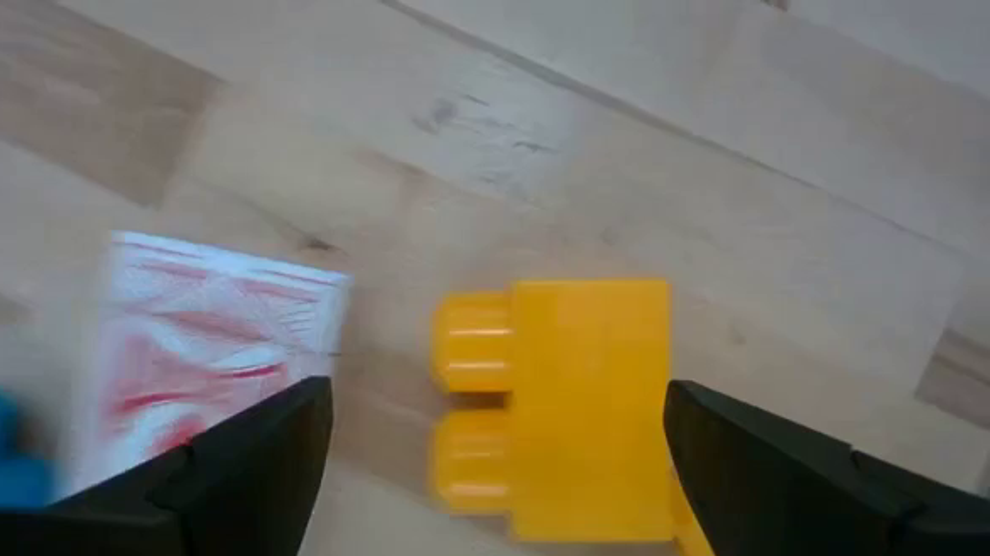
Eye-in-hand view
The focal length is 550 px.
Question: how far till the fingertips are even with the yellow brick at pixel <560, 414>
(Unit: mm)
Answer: 22mm

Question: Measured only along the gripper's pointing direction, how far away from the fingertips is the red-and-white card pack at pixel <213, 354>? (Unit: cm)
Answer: 3.9cm

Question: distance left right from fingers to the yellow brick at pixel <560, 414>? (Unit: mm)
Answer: right 17mm

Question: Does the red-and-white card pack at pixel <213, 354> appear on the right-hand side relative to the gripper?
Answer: no

